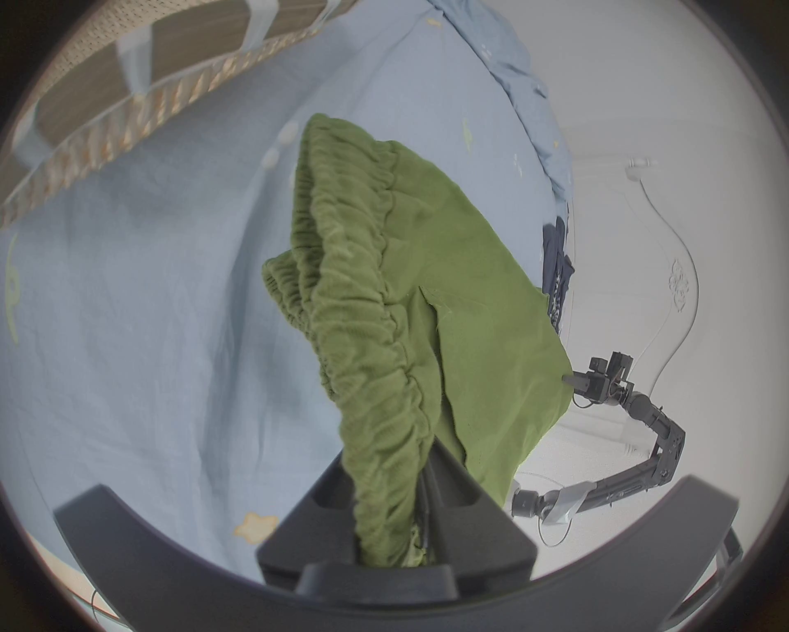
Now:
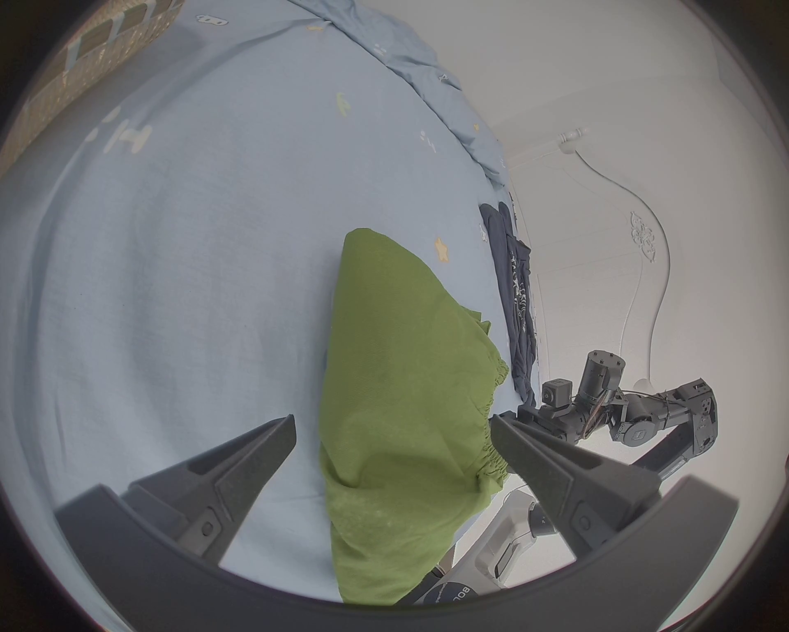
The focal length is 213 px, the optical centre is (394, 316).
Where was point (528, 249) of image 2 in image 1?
[572, 270]
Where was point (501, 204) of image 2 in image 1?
[558, 218]
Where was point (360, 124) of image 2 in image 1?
[479, 158]
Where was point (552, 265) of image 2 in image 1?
[590, 286]
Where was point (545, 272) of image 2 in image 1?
[582, 291]
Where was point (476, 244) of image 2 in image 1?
[534, 268]
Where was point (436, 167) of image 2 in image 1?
[521, 194]
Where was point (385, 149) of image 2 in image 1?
[492, 185]
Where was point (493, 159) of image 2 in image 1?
[563, 176]
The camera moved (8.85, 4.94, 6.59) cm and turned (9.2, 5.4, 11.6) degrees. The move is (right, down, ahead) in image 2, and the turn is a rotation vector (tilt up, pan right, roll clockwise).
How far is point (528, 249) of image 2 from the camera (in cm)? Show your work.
Same point in image 1: (572, 270)
Lens distortion: too large to triangulate
Depth: about 65.6 cm
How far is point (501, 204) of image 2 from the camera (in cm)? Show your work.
Same point in image 1: (558, 218)
Lens distortion: too large to triangulate
Depth: about 69.3 cm
